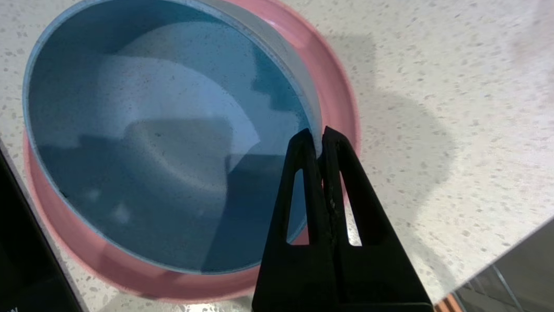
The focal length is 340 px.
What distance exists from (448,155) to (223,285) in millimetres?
187

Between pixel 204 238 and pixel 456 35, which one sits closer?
pixel 204 238

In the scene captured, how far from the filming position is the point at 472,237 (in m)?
0.242

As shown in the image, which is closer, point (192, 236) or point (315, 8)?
point (192, 236)

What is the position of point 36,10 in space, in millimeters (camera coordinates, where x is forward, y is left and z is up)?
(255, 177, 107)

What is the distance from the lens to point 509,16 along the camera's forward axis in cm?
28.0

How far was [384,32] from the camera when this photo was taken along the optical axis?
0.271 metres

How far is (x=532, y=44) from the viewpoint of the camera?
0.276m

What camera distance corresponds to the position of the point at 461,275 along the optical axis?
23.6 cm

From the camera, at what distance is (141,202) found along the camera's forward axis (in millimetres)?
185

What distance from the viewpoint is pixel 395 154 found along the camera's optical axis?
25.3cm

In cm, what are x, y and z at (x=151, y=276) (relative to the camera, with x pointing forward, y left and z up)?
(21.1, 7.7, -7.4)

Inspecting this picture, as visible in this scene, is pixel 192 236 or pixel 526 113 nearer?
pixel 192 236

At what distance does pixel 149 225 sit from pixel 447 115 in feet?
0.743

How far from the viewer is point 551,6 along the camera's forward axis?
27.8 centimetres

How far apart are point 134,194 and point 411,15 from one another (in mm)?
248

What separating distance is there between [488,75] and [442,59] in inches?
1.58

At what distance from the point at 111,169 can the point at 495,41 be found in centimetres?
30.3

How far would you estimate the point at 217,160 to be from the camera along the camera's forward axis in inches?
7.81

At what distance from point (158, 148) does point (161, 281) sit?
82 millimetres

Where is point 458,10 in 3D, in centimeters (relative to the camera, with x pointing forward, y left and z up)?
(27.9, -15.2, 12.2)
